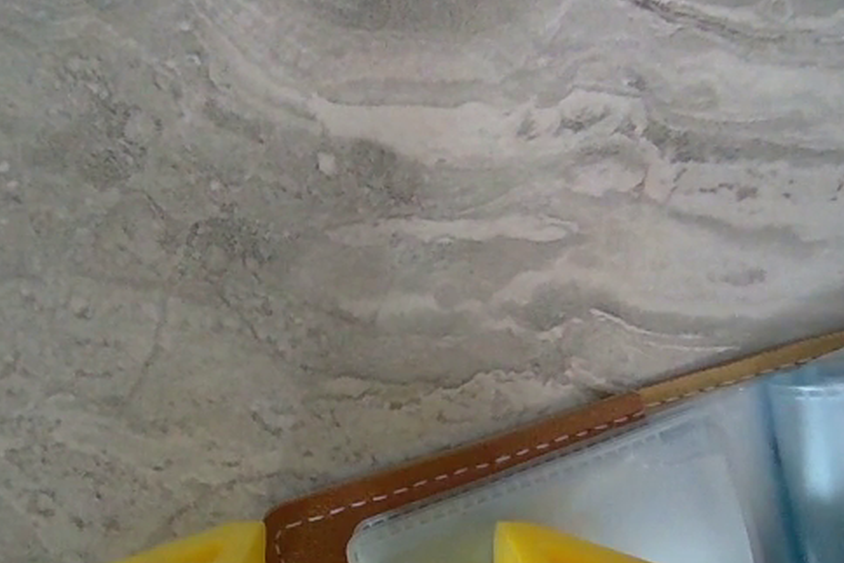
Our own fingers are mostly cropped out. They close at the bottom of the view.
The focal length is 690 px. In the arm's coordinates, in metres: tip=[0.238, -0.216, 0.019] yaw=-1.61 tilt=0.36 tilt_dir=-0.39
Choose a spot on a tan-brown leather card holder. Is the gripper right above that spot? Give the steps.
Tan-brown leather card holder: pixel (311, 530)
Spot straight below the gripper: (378, 552)
Gap right in the picture ≈ -0.010 m
Gap up in the picture ≈ 0.004 m
Picture right, in the arm's axes = (cos(yaw), sin(yaw)) = (cos(-1.61), sin(-1.61)) = (-0.039, -0.999)
Picture up, in the arm's axes = (-sin(yaw), cos(yaw)) = (0.999, -0.039)
Move = gap right * picture right + gap up * picture up = -0.010 * (-0.039, -0.999) + 0.004 * (0.999, -0.039) = (0.004, 0.010) m
Target = tip + move = (0.238, -0.216) + (0.004, 0.010) = (0.242, -0.206) m
Length of the move = sqrt(0.004^2 + 0.010^2) = 0.011 m
Lined up (within 0.02 m)? 0.011 < 0.02, so yes
